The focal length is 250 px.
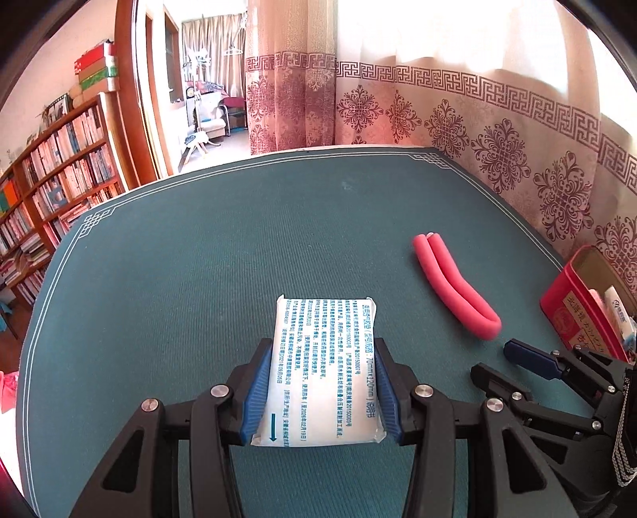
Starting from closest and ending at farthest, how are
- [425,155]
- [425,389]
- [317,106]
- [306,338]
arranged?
[425,389], [306,338], [425,155], [317,106]

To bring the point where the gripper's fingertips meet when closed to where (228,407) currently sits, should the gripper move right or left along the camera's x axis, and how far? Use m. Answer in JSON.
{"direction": "left", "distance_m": 0.032}

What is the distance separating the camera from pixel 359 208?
0.280 m

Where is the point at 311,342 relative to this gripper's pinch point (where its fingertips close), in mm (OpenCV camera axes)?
(-5, -6, -20)

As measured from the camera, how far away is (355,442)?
84 mm

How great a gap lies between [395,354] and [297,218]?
176 millimetres

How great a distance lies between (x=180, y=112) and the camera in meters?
2.454

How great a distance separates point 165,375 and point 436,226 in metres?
0.310

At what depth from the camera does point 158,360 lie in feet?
0.489

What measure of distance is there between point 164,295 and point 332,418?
0.184 m

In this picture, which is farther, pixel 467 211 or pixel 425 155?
pixel 425 155

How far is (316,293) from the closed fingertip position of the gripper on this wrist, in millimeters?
71

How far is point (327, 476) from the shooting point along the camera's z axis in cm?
10.8

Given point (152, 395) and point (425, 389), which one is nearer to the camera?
point (425, 389)

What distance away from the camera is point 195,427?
5.6 centimetres

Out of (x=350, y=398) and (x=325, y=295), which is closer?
(x=350, y=398)

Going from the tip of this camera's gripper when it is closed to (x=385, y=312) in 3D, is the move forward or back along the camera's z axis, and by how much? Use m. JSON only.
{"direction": "forward", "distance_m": 0.056}

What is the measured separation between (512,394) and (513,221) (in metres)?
0.314

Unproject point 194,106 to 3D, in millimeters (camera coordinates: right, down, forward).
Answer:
(-1969, -2669, 2652)

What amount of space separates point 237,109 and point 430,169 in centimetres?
442.3

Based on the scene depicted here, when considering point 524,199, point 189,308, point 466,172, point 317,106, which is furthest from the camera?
point 317,106

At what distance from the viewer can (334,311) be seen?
4.77 inches

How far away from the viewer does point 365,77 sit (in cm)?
48.3

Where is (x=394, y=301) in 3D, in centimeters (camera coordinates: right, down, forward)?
(5.8, 1.7, 19.3)

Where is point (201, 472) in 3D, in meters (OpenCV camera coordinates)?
(-0.030, 0.048, 0.041)

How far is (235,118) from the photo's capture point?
134.43 inches

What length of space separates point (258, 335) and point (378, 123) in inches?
26.20
